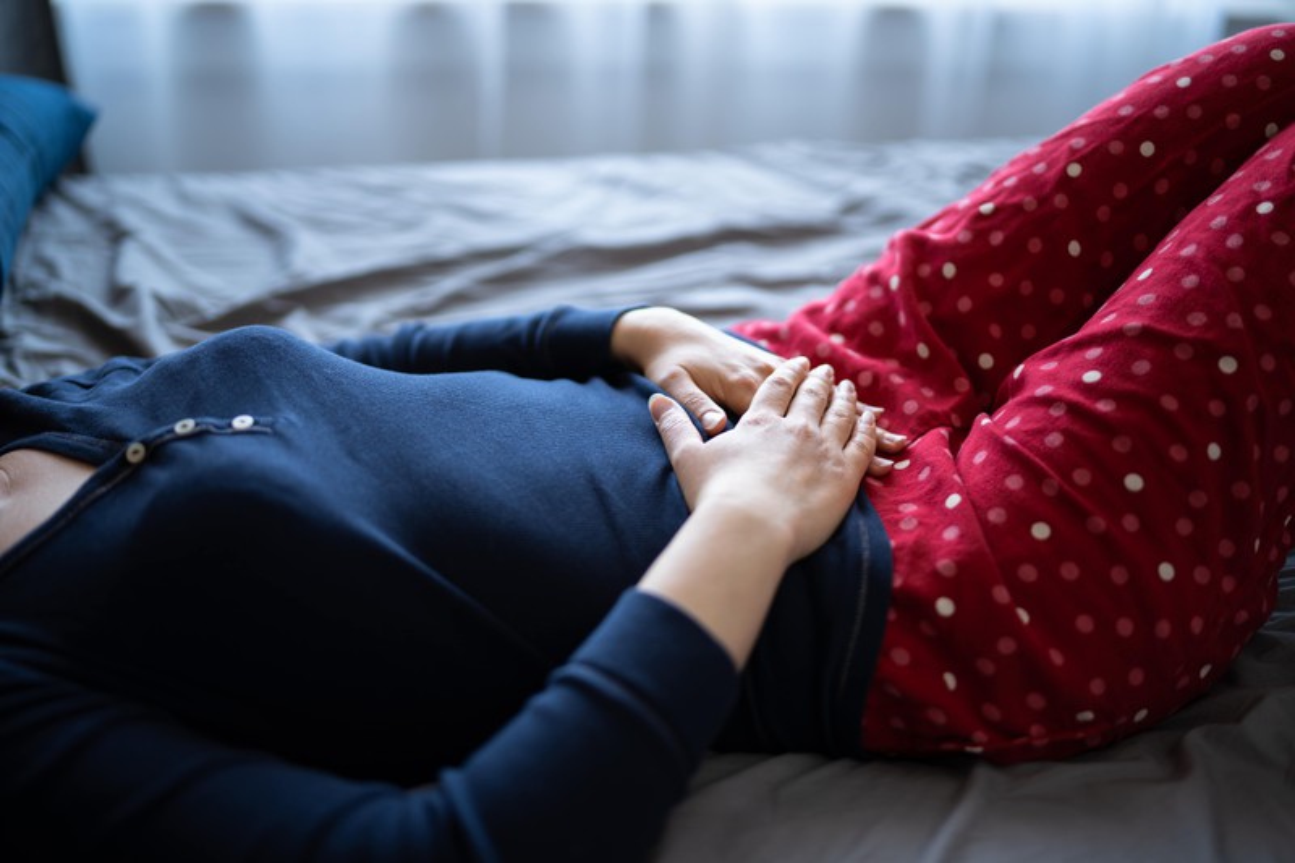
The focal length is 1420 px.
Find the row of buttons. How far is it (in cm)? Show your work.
Position in the image: (183, 431)
Edge pixels: (127, 452), (253, 416)
Size in pixels = √((253 - 127)² + (452 - 416)²) = 131 px
Actual size ≈ 8.8 cm
Depth = focal length · actual size / size in pixels = 1420 · 8.8 / 131 = 95.4 cm
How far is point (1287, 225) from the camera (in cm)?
102.7
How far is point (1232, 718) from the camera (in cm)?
100.2
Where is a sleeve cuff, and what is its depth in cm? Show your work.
Position in the image: (666, 666)
Edge pixels: (611, 612), (724, 721)
Size in pixels = √((724 - 611)² + (721 - 612)²) = 157 px
Actual size ≈ 9.3 cm
Depth = focal length · actual size / size in pixels = 1420 · 9.3 / 157 = 84.1 cm
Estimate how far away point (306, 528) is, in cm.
88.4
